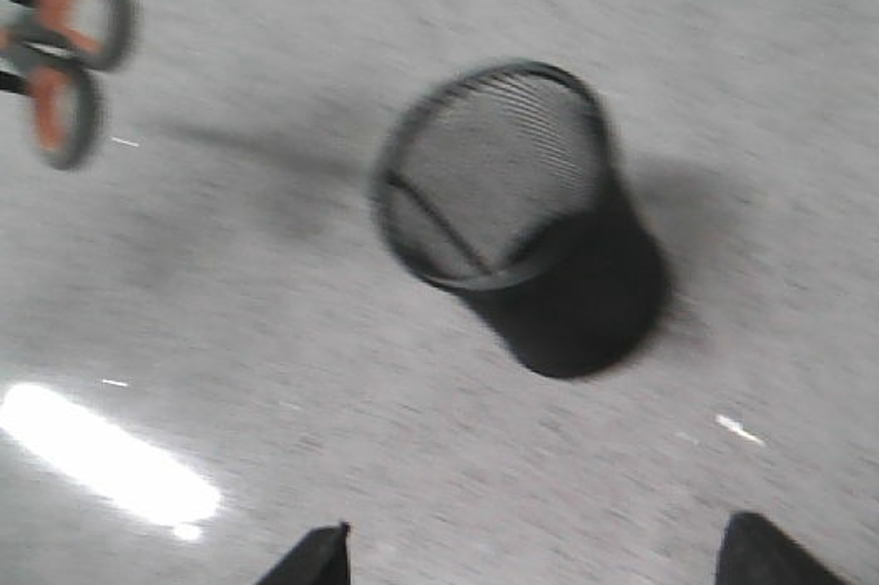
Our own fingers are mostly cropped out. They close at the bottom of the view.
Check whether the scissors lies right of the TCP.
no
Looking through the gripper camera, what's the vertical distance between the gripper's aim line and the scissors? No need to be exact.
up 7 centimetres
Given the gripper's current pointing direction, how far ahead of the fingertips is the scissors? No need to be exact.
26 centimetres
